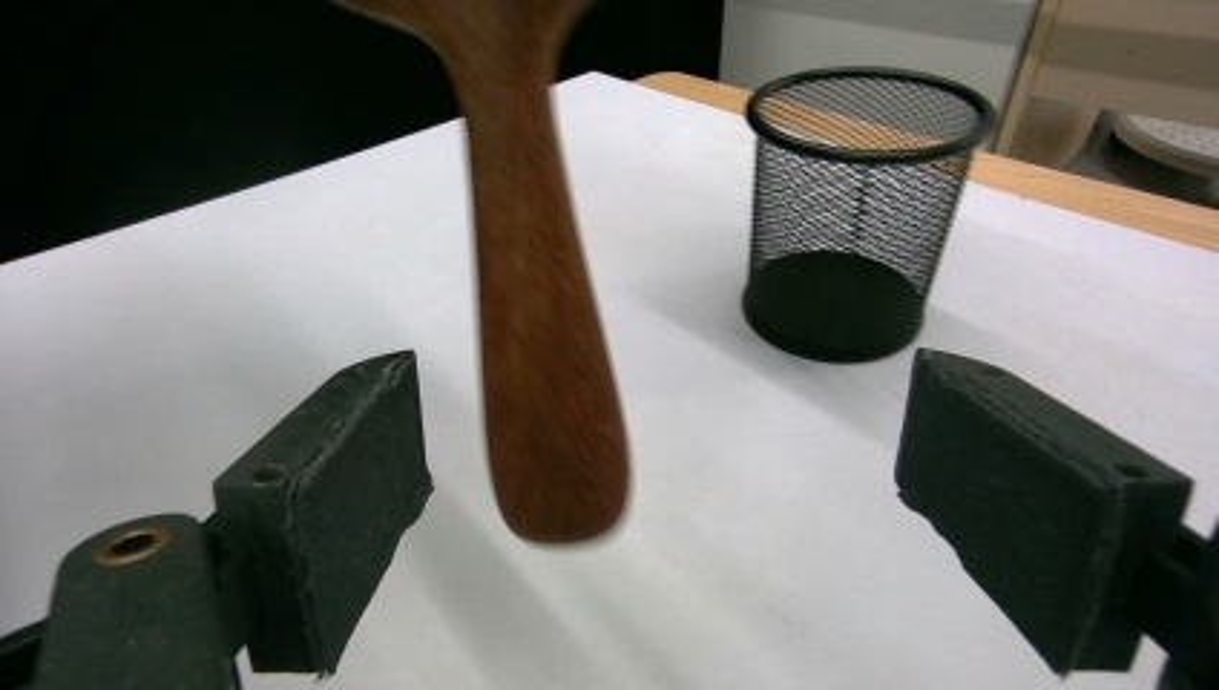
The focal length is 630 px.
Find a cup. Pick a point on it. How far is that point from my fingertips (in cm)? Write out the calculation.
Where the fingertips would meet: pixel (657, 380), depth ≈ 11.2 cm
Cup: pixel (869, 130), depth ≈ 26.4 cm
Forward = object depth - fingertip depth = 26.4 - 11.2 = 15.2 cm
Right of the fingertips ≈ 10.2 cm
Down from the fingertips ≈ -9.7 cm
Total distance = √(forward² + right² + down²) = √(15.2² + 10.2² + (-9.7)²) = 20.7 cm
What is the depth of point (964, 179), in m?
0.234
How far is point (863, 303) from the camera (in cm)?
25.5
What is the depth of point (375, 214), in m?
0.421
